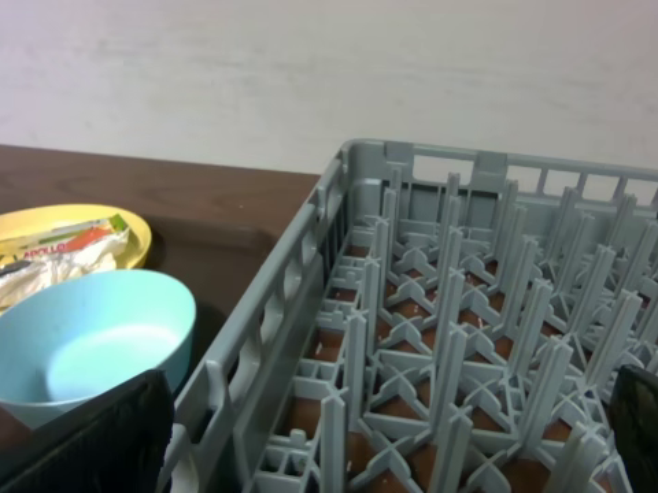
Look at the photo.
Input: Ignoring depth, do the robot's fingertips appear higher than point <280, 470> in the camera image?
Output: yes
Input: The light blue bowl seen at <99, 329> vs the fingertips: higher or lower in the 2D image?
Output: higher
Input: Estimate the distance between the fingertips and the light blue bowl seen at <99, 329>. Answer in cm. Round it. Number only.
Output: 29
